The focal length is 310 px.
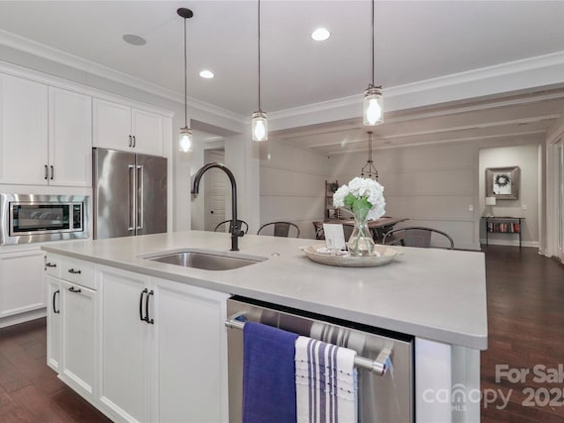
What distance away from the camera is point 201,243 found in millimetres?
2224

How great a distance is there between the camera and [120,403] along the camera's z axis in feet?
5.00

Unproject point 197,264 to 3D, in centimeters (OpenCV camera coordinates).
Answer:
(-56, 35, 204)

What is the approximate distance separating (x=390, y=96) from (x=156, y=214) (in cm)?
350

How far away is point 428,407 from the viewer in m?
0.79

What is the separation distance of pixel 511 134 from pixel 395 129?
2752 mm

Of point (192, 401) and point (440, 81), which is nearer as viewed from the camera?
point (192, 401)

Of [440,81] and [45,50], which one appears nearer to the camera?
[45,50]

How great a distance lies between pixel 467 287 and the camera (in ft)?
3.58

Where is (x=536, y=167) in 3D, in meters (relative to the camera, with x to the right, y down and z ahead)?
(6.32, -1.08, 7.69)

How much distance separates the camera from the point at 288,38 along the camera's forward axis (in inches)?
115

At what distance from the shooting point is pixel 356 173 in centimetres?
914

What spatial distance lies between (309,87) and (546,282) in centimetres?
425

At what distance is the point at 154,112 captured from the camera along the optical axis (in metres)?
4.11

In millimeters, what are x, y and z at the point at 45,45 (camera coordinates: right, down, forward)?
(-2312, -1624, 3000)

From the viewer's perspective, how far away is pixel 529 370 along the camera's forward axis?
212cm

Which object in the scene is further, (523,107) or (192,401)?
(523,107)

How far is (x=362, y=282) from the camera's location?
1.16m

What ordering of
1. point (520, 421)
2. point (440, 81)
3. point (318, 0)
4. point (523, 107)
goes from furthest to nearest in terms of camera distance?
point (523, 107), point (440, 81), point (318, 0), point (520, 421)

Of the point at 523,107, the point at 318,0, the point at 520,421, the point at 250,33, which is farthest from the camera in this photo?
the point at 523,107

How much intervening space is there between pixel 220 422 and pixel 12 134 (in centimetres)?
320

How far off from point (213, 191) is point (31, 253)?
183 inches

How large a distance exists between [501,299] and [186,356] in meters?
3.80
